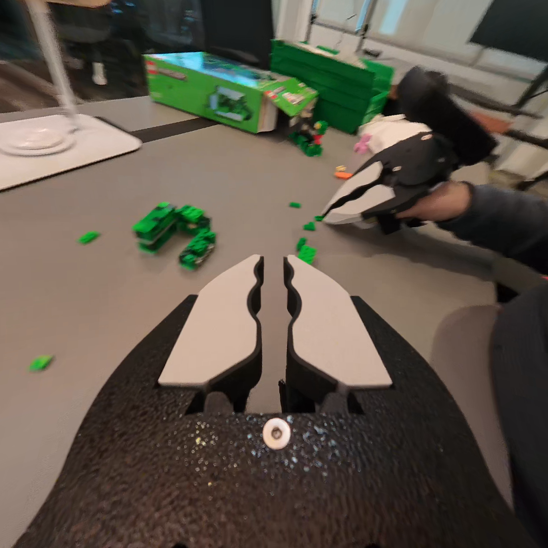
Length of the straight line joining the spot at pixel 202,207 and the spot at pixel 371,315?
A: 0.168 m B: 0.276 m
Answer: B
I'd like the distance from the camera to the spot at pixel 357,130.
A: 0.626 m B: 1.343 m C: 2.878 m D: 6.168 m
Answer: A
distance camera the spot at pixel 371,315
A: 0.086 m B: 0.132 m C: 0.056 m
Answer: A
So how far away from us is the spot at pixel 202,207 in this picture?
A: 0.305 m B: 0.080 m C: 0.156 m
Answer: A
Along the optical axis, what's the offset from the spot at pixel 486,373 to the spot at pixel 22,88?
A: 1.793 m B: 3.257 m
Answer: A
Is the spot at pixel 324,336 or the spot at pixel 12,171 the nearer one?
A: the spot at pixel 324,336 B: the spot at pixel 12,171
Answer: A
